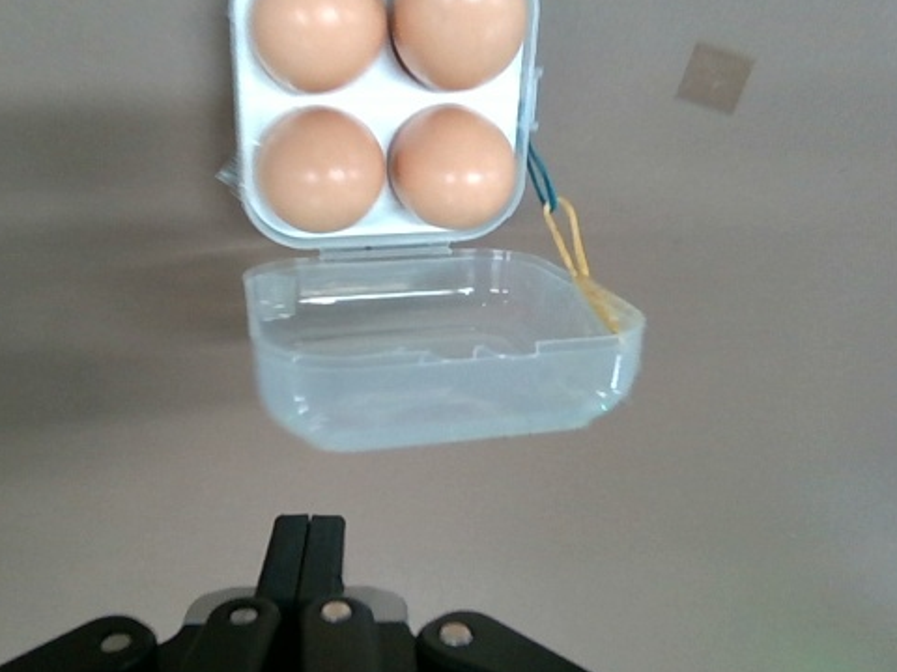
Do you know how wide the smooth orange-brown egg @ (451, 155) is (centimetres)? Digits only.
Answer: 4.3
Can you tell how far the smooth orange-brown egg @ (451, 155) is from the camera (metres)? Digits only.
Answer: 0.237
